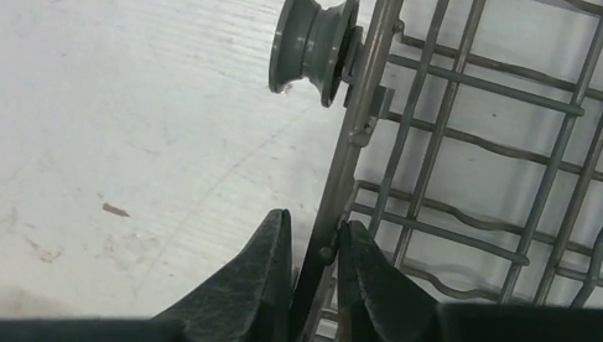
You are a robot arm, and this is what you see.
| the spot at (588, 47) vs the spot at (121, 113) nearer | the spot at (588, 47) |
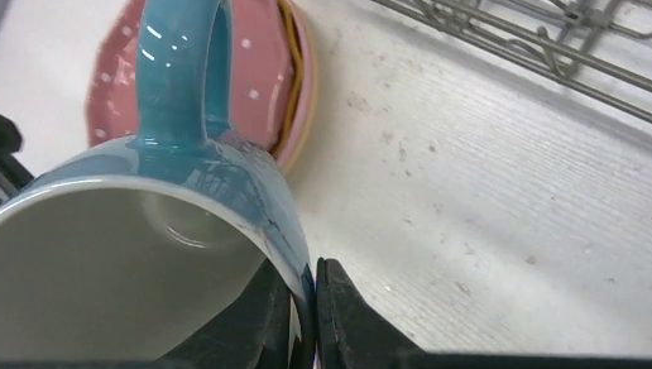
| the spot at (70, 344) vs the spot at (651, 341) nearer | the spot at (70, 344) |
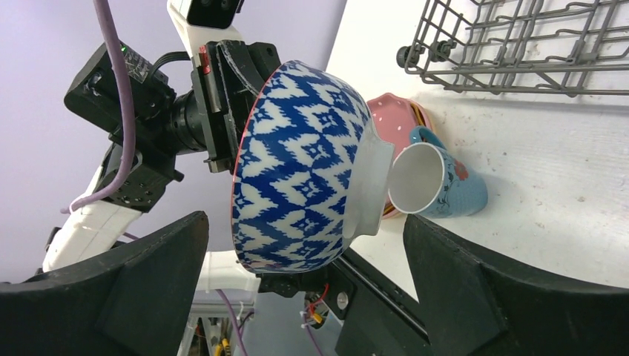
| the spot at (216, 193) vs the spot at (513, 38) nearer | the spot at (513, 38) |
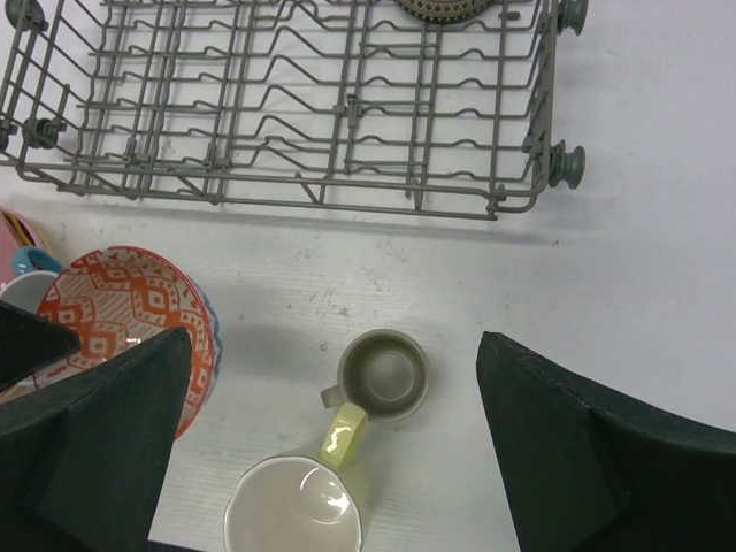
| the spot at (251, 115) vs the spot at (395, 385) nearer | the spot at (395, 385) |
